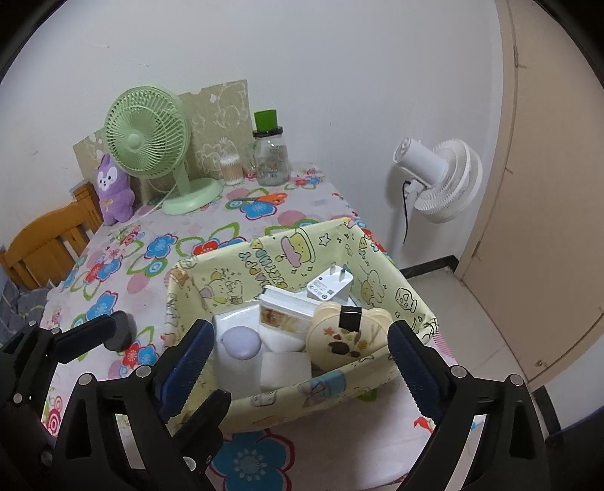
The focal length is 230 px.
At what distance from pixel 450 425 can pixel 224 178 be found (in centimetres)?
64.8

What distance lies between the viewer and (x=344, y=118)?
1.957 ft

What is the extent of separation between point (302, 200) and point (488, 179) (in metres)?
1.000

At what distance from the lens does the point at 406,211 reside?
0.677 m

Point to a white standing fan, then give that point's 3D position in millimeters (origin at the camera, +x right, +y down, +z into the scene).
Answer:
(442, 181), at (412, -223, 556)

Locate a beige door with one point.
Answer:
(547, 189)

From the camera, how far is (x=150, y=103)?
293 mm

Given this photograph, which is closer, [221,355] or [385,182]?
[221,355]

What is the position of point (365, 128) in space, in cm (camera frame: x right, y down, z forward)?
(20.7, -40.8, 62.6)

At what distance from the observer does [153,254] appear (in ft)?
1.277

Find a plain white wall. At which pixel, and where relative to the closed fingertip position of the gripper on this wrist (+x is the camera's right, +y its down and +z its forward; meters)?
(340,76), offset (0.114, -0.556, 0.375)

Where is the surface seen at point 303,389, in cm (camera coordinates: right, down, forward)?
(0.2, 7.5, 11.9)

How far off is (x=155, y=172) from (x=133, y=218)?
204mm

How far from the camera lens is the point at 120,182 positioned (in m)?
0.474

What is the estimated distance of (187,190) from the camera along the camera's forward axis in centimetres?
52.7

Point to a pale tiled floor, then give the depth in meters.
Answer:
[472,325], 0.949 meters

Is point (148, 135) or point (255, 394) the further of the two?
point (148, 135)

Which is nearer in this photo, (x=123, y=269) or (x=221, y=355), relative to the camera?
(x=221, y=355)

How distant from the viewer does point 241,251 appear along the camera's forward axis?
22.4 cm

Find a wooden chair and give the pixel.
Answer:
(45, 242)

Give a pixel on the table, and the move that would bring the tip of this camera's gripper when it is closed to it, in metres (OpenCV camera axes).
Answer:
[211, 234], offset (-0.167, -0.082, 0.288)

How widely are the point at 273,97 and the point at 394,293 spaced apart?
1.959 ft

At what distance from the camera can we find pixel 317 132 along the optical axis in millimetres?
611
